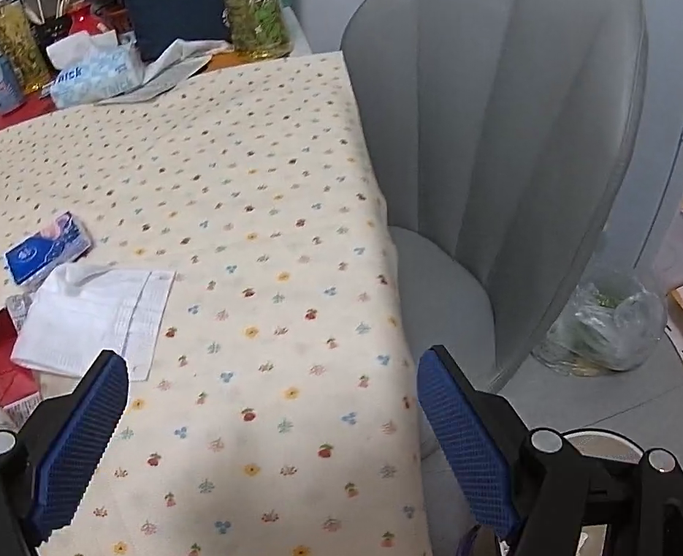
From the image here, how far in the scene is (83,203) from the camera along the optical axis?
37.8 centimetres

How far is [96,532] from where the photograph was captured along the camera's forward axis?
7.12 inches

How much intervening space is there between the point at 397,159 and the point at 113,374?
64.9 centimetres

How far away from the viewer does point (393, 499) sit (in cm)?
19.8

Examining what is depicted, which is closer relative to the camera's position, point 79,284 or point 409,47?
point 79,284

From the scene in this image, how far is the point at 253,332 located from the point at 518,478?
213 millimetres

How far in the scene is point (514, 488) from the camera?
0.07 meters

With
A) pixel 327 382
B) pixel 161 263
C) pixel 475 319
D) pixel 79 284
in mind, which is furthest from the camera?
pixel 475 319

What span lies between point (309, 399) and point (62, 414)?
167mm

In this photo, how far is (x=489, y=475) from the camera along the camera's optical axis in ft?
0.26

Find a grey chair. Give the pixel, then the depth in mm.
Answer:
(489, 110), 558 mm

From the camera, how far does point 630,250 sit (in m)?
0.98

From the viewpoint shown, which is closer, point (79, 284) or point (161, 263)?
point (79, 284)

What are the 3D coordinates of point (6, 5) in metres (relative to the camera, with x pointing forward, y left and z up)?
(0.573, 0.642, 0.529)

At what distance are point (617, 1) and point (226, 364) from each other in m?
0.51

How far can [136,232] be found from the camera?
1.126 feet

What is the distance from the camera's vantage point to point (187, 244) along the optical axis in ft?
1.08

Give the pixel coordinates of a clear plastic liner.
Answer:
[602, 322]

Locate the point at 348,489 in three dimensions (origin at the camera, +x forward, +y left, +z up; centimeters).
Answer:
(20.1, -0.7, -10.2)
